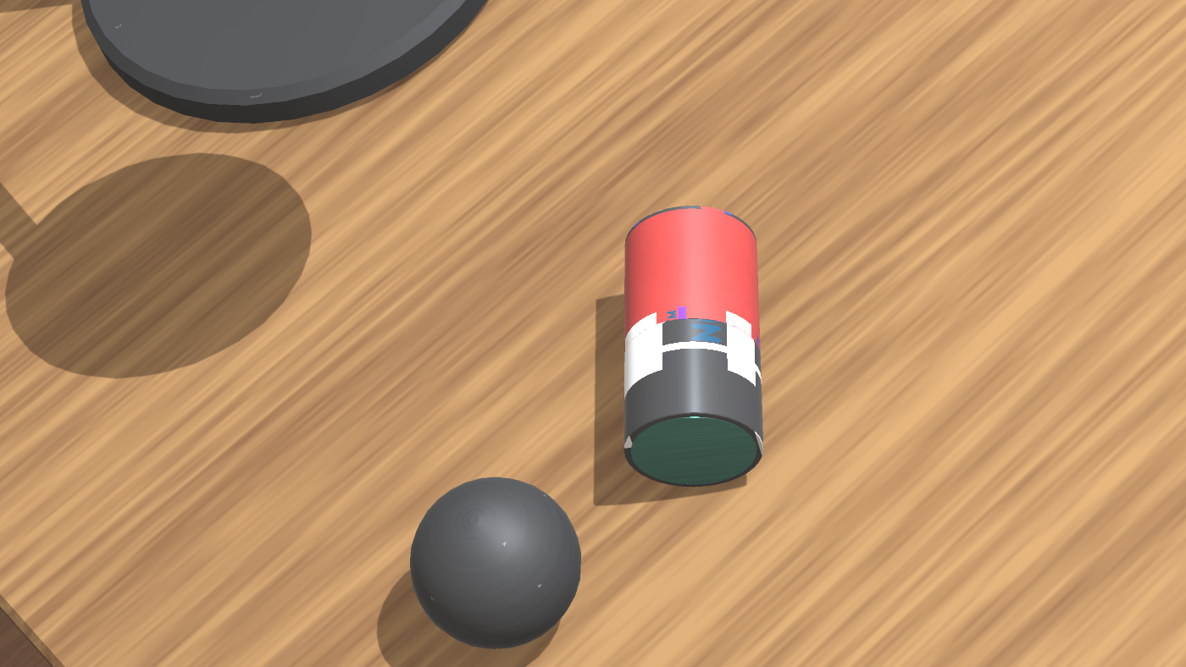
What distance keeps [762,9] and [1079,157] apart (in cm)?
10.3

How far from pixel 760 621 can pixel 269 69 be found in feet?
0.727

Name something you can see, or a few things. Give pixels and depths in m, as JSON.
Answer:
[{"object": "ball", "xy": [496, 563], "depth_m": 0.573}]

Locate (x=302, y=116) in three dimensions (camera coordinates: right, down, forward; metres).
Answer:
(-0.081, -0.060, 0.709)

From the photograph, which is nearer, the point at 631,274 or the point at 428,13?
the point at 631,274

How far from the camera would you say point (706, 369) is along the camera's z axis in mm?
597

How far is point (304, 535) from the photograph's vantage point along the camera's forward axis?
2.078 ft

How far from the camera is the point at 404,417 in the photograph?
2.123 feet

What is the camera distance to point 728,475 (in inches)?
24.08

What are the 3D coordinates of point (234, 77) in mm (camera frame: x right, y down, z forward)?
(-99, -71, 708)

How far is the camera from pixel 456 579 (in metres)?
0.575

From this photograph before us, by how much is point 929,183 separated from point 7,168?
0.263 m

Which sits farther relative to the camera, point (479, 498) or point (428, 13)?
point (428, 13)

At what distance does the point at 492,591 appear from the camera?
57.4cm

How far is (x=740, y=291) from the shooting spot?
0.615m

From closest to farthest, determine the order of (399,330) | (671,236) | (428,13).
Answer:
1. (671,236)
2. (399,330)
3. (428,13)

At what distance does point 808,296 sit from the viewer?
64.2 cm
